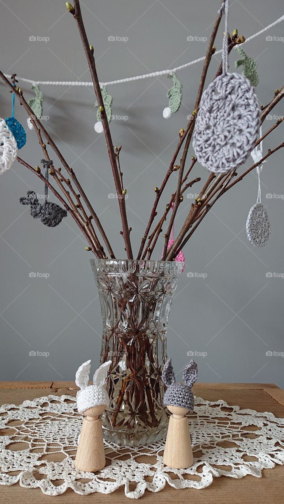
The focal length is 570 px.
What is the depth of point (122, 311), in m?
0.582
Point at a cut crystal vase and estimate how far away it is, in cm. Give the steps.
Location: (134, 345)
Edges: (134, 445), (136, 260)
Size in the image = √((136 - 134)² + (445 - 260)²) = 185 px
Real size ≈ 18.8 cm
Distance from the camera = focal length × real size / size in the image = 570 × 18.8 / 185 = 57.9 cm
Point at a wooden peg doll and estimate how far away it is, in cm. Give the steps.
Location: (92, 419)
Edges: (90, 360), (90, 471)
Size in the image = 471 - 360 = 111 px
Real size ≈ 10.3 cm
Distance from the camera = focal length × real size / size in the image = 570 × 10.3 / 111 = 52.9 cm
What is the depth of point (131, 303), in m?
0.579
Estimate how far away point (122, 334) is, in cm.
58.2
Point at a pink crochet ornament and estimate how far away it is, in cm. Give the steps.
Location: (171, 242)
Edges: (172, 203), (182, 271)
Size in the image = √((182 - 172)² + (271 - 203)²) = 69 px
Real size ≈ 9.3 cm
Distance from the camera = focal length × real size / size in the image = 570 × 9.3 / 69 = 76.8 cm
